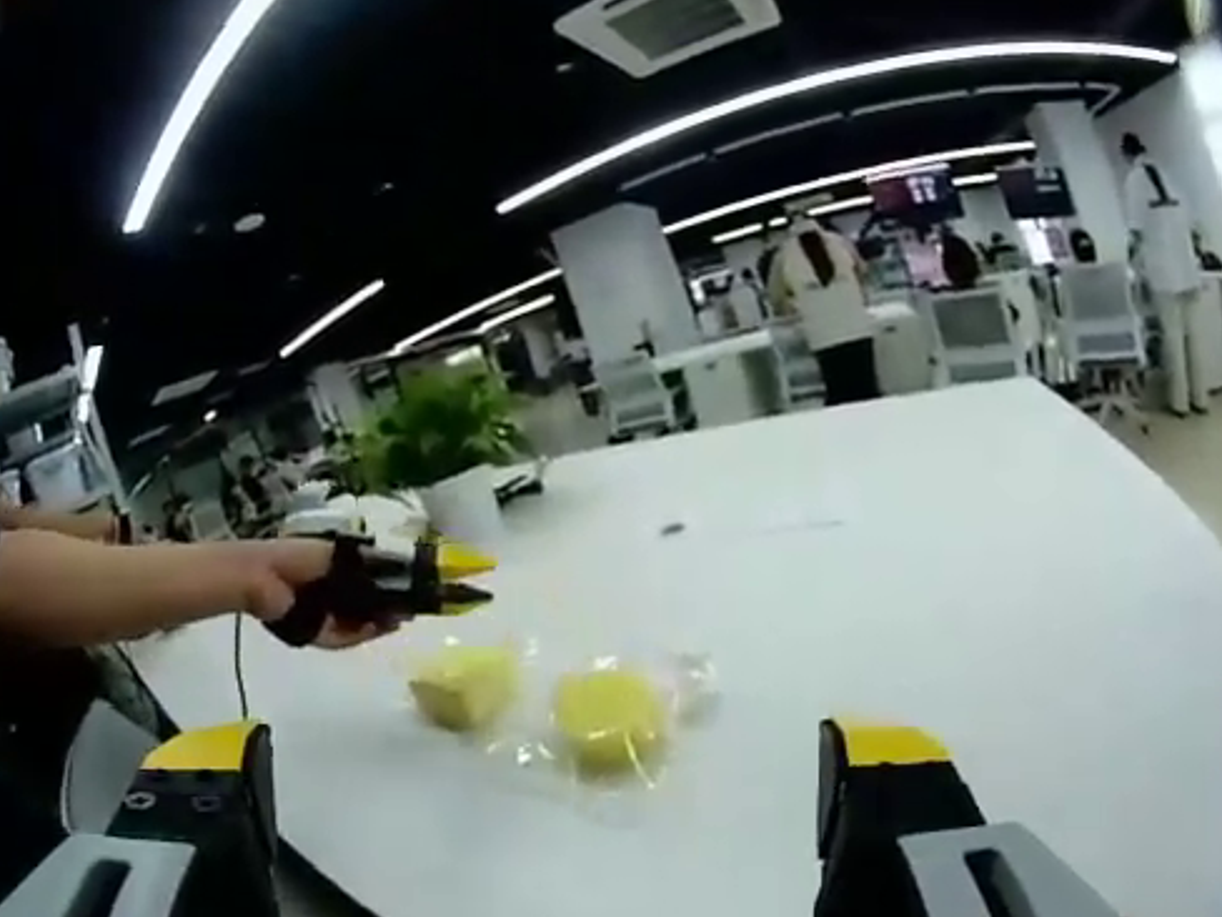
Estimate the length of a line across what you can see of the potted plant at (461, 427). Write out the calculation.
Real size ~ 25.9 cm
Edge pixels: (421, 495), (491, 377)
Size in pixels = sqrt((491 - 421)**2 + (495 - 377)**2) = 137 px
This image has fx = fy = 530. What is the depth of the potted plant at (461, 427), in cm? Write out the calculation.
Distance = focal length * real size / size in pixels = 530 * 25.9 / 137 = 100.2 cm
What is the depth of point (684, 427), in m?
3.551
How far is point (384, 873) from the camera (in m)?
0.288
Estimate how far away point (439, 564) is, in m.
0.421
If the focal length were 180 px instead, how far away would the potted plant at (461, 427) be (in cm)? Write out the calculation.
Distance = focal length * real size / size in pixels = 180 * 25.9 / 137 = 34.0 cm
